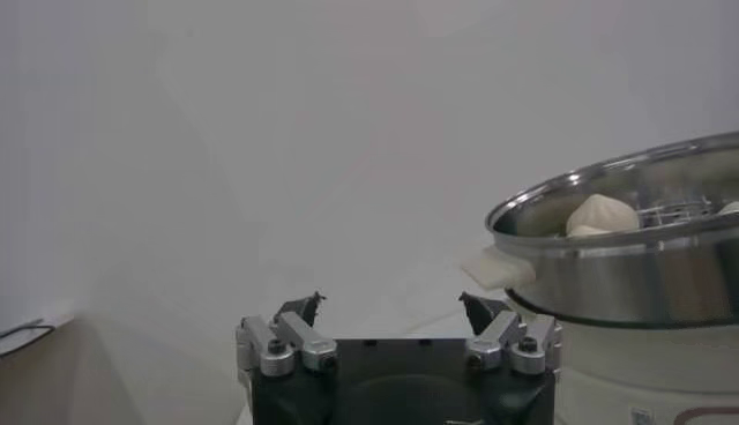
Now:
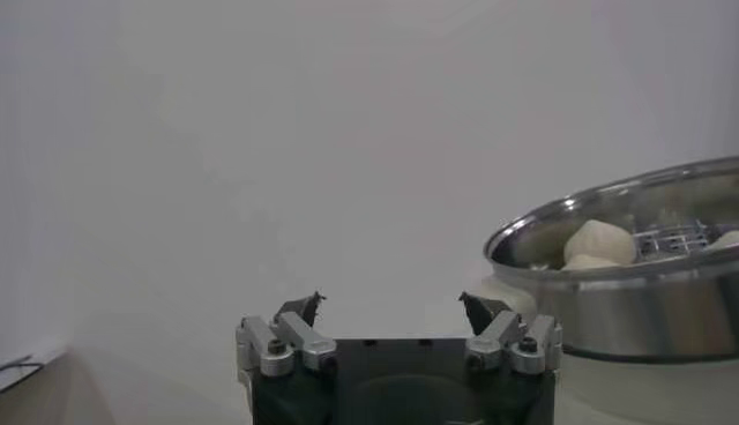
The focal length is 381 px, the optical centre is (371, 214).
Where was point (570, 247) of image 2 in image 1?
[573, 220]
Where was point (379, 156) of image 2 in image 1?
[384, 130]
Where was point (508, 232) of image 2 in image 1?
[511, 205]
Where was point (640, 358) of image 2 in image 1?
[636, 324]
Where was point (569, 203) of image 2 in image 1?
[574, 178]
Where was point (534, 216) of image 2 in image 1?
[537, 190]
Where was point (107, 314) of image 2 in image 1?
[115, 281]
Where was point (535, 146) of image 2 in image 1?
[542, 122]
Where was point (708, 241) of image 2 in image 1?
[711, 214]
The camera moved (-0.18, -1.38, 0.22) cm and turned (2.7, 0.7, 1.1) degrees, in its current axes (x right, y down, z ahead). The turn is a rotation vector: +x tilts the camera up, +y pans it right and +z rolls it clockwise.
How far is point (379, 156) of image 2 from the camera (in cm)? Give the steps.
Match in image 1: (384, 130)
Lens distortion: small
With the camera's turn undone = (384, 130) rotated by (-2.7, -0.7, -1.1) degrees = (378, 148)
Shift in y = 148 - 156 = -8 px, too small to triangulate
Depth by eye: about 67.9 cm
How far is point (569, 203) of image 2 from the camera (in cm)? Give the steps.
Match in image 1: (574, 178)
Lens distortion: small
With the camera's turn undone = (574, 178) rotated by (-2.7, -0.7, -1.1) degrees = (567, 192)
Shift in y = 192 - 203 = -11 px
Pixels from centre = 192 - 214 = -22 px
Depth = (focal length * move down - pixels from centre * move ahead) / shift = (381 * (-1.38) - (-22) * 0.22) / (-11) = (-525.78 - (-4.84)) / (-11) = -520.94 / (-11) = 47.4 cm
